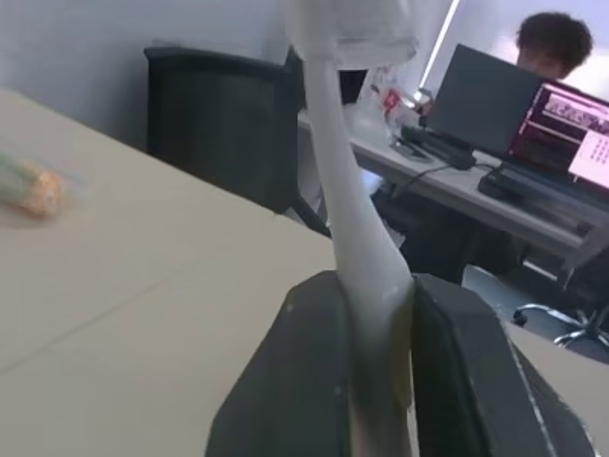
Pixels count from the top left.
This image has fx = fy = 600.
For this photo, is point (328,141) or point (310,324) closer to the camera?
Answer: point (310,324)
Determine the distance from point (363,360) to point (457,321). Measure in millimetres.
Answer: 19
the depth at point (457,321)? Measure in millimetres.
Answer: 75
What is the direct line distance between point (328,141) and point (66,333)? Measure in millimetres.
Answer: 354
Depth of point (477,337) from the viewer? Measure in millimetres.
Answer: 72
Compare the depth of point (544,102) and point (363,360). Which is farther?
Answer: point (544,102)
